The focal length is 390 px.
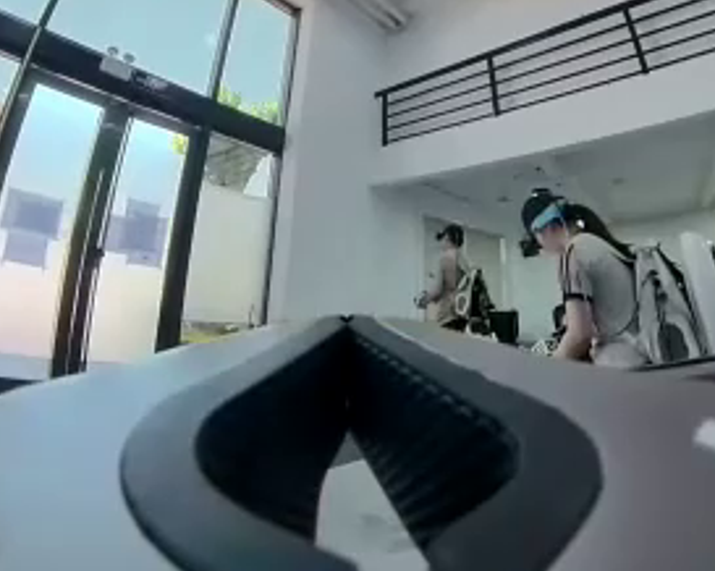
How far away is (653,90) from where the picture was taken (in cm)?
264.7

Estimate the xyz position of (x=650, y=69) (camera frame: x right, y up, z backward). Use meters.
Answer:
(2.633, 1.648, -2.641)

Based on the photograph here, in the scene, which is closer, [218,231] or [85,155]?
[85,155]

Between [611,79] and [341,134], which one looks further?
[341,134]

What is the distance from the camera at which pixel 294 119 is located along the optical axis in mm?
3881

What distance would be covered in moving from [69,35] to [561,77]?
177.34 inches

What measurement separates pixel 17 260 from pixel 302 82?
3.162 meters

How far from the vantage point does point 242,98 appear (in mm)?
3616

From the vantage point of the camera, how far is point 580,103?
3.088 metres

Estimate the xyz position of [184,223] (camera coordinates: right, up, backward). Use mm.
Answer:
(-1487, 461, -3261)

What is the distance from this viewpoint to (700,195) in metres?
5.054

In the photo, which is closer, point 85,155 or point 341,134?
point 85,155

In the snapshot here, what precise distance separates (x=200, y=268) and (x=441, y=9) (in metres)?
4.226

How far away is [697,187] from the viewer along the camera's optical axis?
15.568 feet

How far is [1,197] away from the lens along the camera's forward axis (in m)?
2.163

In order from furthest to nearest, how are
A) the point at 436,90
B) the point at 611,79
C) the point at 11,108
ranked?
the point at 436,90 → the point at 611,79 → the point at 11,108

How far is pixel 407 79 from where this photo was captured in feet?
14.779

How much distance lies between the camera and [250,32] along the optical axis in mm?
3600

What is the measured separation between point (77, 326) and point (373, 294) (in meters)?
3.068

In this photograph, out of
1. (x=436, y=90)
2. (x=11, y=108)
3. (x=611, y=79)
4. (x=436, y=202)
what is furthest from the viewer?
(x=436, y=202)

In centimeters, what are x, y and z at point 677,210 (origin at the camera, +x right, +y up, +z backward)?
(554.7, 84.8, -586.7)

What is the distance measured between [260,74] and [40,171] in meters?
2.457

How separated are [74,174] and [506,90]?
162.17 inches
